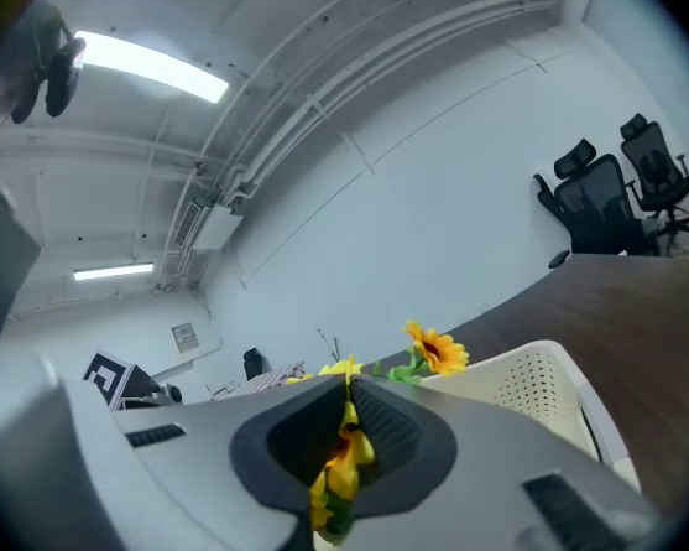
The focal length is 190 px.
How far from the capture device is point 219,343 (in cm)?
355.5

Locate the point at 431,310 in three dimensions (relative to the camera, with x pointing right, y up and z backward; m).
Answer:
(0.828, -0.330, -1.664)

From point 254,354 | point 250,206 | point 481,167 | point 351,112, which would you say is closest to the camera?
point 481,167

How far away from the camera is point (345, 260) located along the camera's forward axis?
6.595ft

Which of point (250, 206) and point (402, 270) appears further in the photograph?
point (250, 206)

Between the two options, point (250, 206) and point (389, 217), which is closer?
point (389, 217)

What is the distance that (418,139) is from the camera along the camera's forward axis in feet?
4.92

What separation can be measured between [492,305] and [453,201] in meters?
1.00

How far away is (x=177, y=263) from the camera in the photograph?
113.90 inches

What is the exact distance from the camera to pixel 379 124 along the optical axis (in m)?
1.65

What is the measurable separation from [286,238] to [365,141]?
1.49 metres

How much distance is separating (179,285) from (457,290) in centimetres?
493.1

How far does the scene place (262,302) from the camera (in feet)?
8.92

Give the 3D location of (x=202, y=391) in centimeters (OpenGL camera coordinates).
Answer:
(-281.6, -226.7, -278.3)

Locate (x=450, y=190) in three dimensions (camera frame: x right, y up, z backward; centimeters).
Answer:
(94.3, 76.8, -144.6)

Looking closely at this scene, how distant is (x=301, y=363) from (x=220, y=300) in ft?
8.76

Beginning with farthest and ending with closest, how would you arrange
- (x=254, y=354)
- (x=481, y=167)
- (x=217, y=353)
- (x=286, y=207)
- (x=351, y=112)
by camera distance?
(x=217, y=353)
(x=254, y=354)
(x=286, y=207)
(x=351, y=112)
(x=481, y=167)

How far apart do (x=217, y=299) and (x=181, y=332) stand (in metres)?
1.07

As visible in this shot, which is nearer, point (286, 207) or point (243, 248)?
point (286, 207)

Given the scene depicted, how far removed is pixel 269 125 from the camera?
6.401ft

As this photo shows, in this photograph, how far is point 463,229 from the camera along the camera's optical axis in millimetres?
1445

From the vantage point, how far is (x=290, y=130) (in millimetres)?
1588

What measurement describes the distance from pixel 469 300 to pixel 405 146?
1583 millimetres
